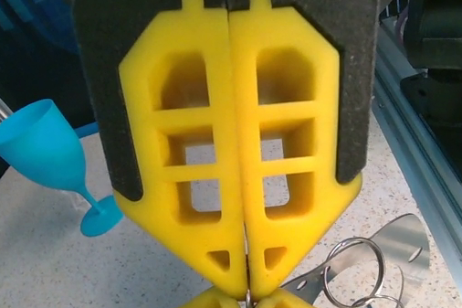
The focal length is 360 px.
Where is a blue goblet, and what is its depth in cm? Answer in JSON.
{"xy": [36, 140], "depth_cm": 37.4}
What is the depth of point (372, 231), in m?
0.329
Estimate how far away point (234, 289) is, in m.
0.079
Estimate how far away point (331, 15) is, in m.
0.059
